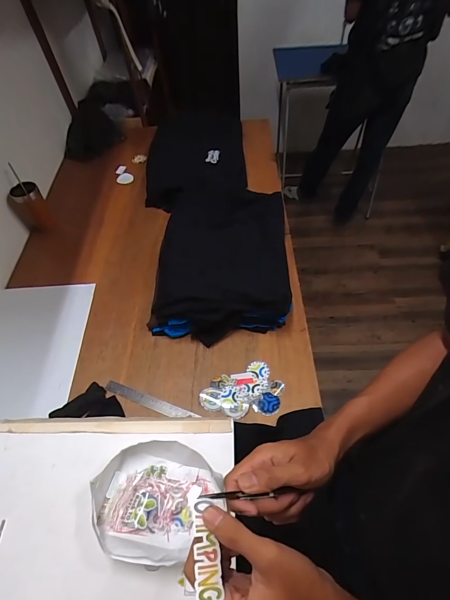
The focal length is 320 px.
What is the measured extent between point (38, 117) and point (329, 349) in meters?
1.624

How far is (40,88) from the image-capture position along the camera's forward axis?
4.403 ft

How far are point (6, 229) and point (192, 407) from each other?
82.3 centimetres

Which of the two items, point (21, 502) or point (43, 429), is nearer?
point (21, 502)

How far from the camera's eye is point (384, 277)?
6.568 feet

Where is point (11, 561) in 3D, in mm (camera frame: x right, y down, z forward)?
(-317, 390, 442)

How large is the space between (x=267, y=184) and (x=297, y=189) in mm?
1103

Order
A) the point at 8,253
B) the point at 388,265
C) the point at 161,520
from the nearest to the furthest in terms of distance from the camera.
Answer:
the point at 161,520 → the point at 8,253 → the point at 388,265

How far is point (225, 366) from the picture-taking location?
2.661 feet

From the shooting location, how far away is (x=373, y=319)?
182.7 cm

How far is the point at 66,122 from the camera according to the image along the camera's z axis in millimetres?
1465

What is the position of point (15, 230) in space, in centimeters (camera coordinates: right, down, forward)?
(-66.4, -21.1, 107.3)

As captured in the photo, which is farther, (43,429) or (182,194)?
(182,194)

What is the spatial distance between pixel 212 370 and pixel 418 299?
157.7 cm

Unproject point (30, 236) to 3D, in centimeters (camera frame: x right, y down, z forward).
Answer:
(-63.7, -19.8, 110.9)

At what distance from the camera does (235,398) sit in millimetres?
748

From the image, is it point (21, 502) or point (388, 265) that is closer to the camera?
point (21, 502)

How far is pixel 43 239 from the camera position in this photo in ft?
3.684

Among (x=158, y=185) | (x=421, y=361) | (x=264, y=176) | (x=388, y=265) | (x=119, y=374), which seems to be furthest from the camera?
(x=388, y=265)

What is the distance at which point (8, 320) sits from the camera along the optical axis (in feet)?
3.098

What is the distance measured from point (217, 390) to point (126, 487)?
31.7 cm

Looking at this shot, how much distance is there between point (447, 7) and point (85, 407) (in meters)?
2.195

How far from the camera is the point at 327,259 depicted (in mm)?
2096
